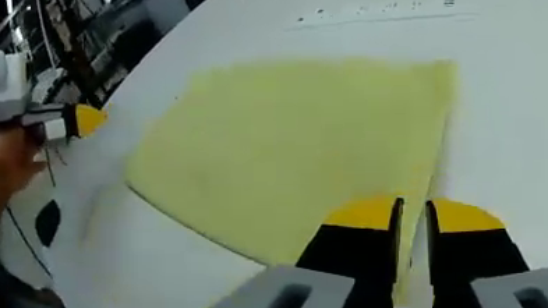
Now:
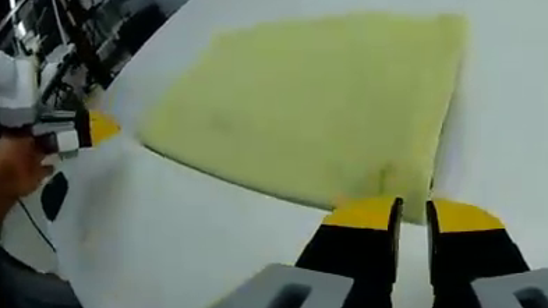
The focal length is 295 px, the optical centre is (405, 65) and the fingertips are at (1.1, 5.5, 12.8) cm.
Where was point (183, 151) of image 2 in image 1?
[165, 198]
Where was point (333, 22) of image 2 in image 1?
[316, 68]
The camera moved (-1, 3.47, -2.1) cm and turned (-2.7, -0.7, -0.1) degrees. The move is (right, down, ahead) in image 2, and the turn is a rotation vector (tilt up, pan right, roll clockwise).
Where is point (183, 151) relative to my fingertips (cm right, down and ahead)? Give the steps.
In image 1: (165, 198)
Lens distortion: too large to triangulate
Depth ≈ 22.4 cm
Right of the camera ≈ -22.2 cm
Down from the camera ≈ 8.6 cm
From the fingertips = (right, down, depth) − fingertips = (-22.2, 8.6, 22.4) − (1.1, 5.5, 12.8) = (-23.3, 3.1, 9.6) cm
If I closed now, would that point be between the fingertips? no
